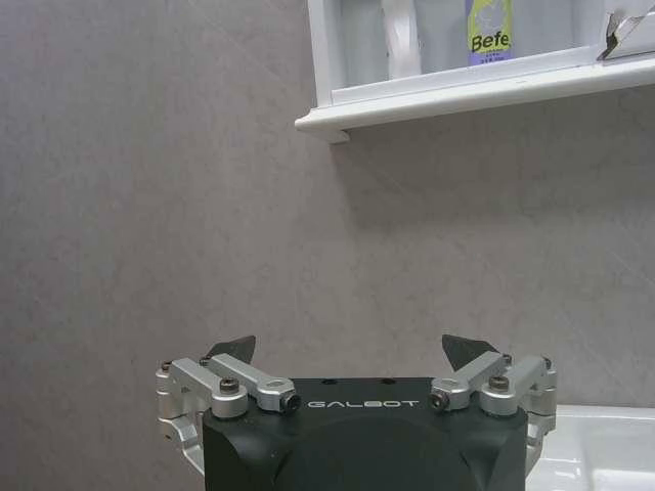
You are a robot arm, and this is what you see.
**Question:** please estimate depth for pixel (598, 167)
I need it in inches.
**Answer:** 18.2in

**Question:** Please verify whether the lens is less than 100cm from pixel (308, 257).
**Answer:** Yes

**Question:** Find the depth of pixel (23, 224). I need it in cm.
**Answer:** 72.9cm

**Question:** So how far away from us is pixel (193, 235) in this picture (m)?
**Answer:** 0.633m

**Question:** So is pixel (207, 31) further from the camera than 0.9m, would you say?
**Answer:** No

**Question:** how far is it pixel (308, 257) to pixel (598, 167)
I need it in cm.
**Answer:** 37.7cm

